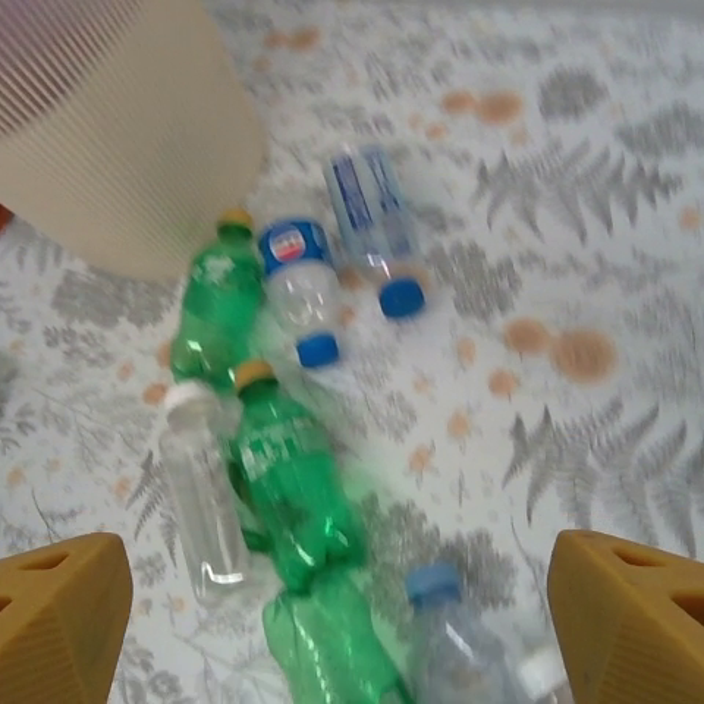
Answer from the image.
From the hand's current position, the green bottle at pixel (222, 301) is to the left.
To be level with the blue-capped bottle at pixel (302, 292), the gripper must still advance 0.341 m.
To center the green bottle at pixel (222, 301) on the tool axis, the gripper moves 0.089 m to the left and 0.093 m down.
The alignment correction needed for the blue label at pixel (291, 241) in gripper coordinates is 0.035 m to the left and 0.049 m down.
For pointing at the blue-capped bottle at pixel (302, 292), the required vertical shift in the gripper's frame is down.
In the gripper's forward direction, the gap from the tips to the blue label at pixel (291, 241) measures 0.367 m.
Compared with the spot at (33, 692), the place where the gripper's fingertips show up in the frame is higher.
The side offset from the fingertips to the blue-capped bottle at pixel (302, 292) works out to 0.026 m to the left.
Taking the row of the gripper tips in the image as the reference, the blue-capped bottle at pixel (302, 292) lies above it.
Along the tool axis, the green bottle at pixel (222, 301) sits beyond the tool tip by 0.353 m.
